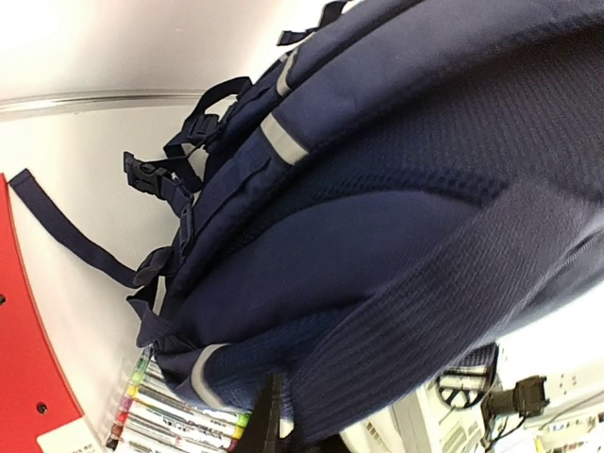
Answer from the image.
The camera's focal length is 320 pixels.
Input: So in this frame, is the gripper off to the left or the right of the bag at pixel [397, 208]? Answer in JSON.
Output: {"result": "left"}
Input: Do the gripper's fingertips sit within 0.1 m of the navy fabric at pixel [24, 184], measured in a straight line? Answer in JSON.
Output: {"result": false}
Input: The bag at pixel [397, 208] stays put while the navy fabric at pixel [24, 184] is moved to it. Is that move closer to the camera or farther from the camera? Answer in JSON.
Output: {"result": "closer"}
